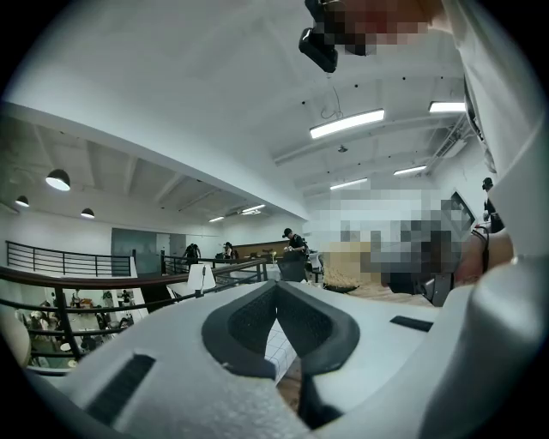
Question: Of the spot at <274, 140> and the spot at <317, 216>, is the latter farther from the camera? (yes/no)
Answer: yes

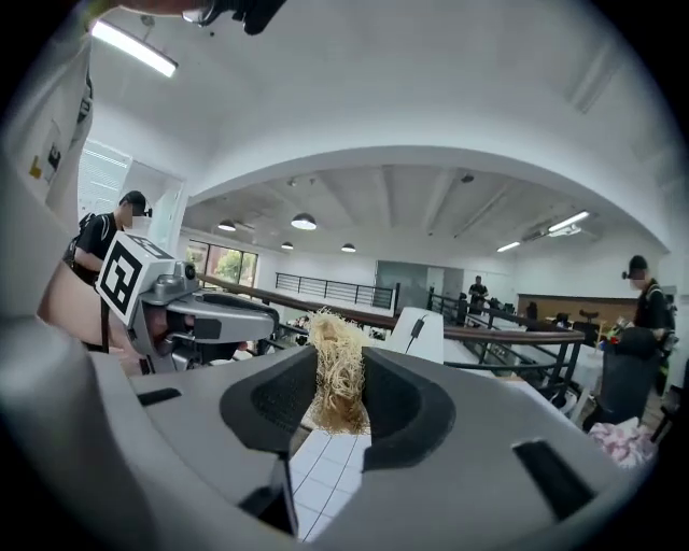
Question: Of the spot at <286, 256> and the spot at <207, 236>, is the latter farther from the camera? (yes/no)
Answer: no

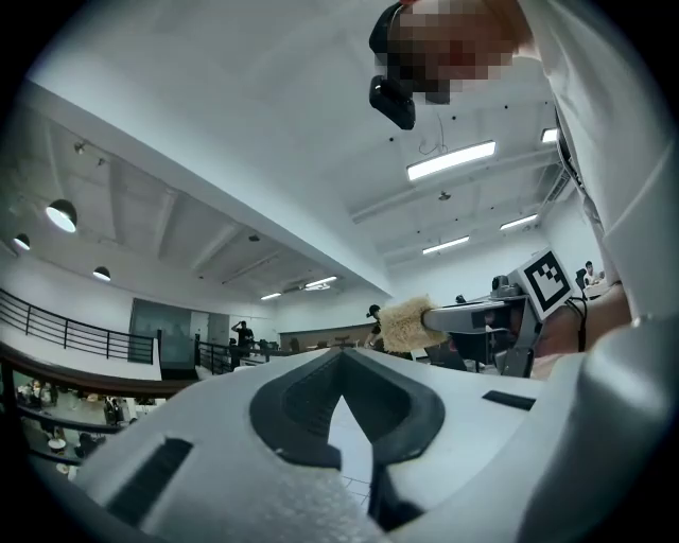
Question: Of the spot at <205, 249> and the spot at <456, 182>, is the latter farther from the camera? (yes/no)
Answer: no

